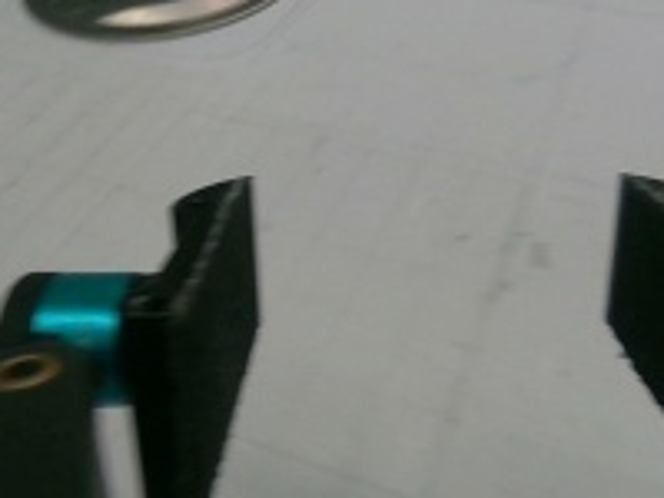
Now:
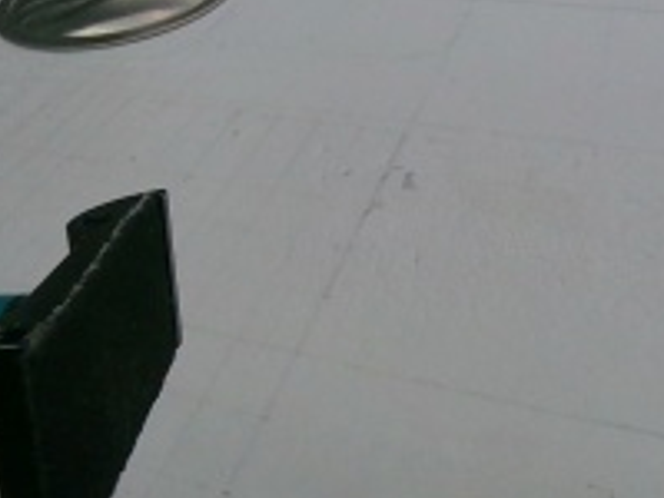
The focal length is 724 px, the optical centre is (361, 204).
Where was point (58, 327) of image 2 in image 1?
on the gripper
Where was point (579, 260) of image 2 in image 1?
out of view
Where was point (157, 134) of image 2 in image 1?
[223, 163]
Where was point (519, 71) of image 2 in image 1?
[656, 109]
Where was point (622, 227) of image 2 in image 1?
out of view
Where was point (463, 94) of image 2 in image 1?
[591, 136]
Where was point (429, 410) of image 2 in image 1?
out of view
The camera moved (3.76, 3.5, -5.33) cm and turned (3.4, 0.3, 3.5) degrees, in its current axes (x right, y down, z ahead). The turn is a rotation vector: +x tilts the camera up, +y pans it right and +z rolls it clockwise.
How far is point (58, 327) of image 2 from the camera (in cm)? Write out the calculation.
Same point in image 1: it moves with the camera, so can't triangulate
Depth ≈ 6.8 cm
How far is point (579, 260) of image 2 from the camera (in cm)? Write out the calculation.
Same point in image 1: out of view, so can't triangulate
Depth ≈ 24.1 cm
